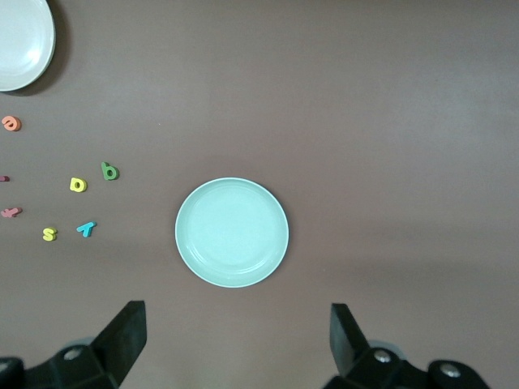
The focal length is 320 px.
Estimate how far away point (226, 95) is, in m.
0.534
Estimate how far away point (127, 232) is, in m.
0.583
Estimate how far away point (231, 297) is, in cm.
59.3
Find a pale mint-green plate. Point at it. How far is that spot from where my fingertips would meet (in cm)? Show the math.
Where the fingertips would meet: at (240, 309), depth ~ 16.4 cm
Pale mint-green plate: at (231, 227), depth ~ 56.7 cm
Ahead = object depth - fingertip depth = 56.7 - 16.4 = 40.3 cm
Right of the fingertips ~ -4.3 cm
Down from the fingertips ~ -0.3 cm
Total distance = sqrt(ahead**2 + right**2 + down**2) = sqrt(40.3**2 + (-4.3)**2 + (-0.3)**2) = 40.5 cm
